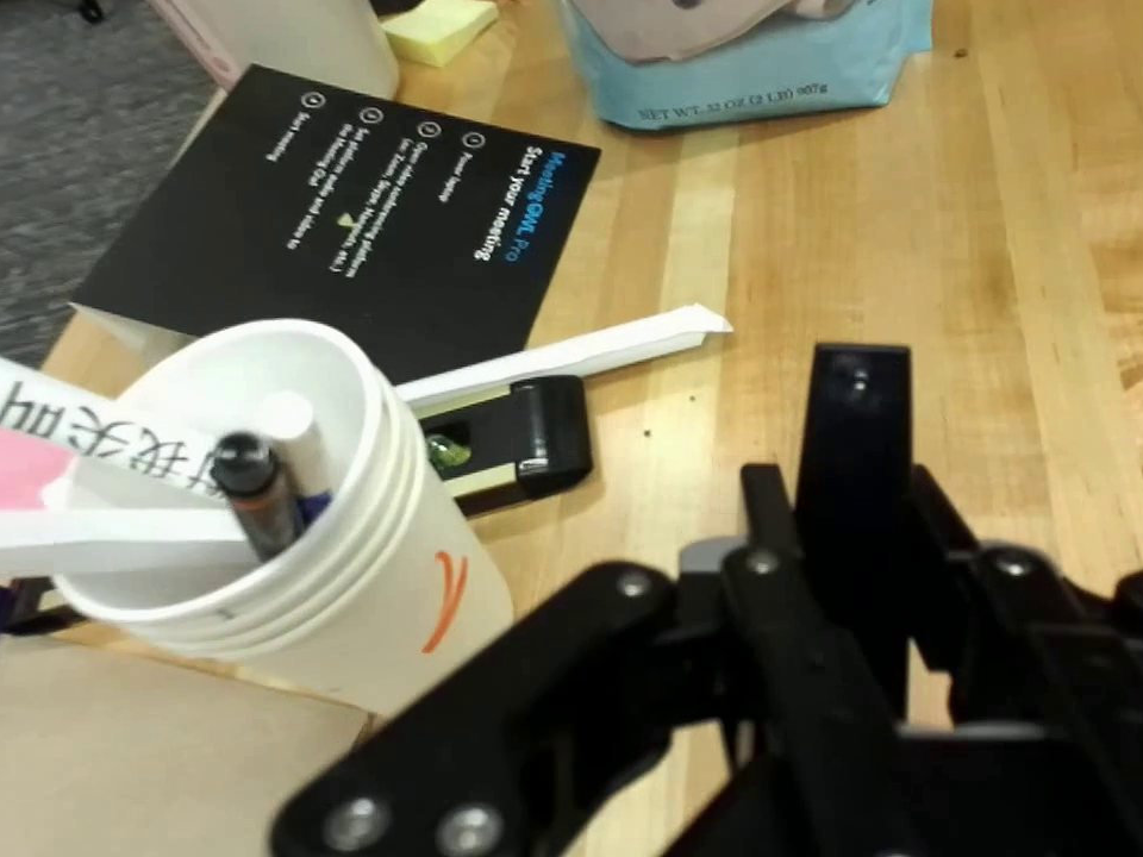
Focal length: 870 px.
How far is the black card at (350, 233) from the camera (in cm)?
37.6
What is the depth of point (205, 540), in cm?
19.8
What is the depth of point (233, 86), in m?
0.441
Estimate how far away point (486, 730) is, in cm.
9.0
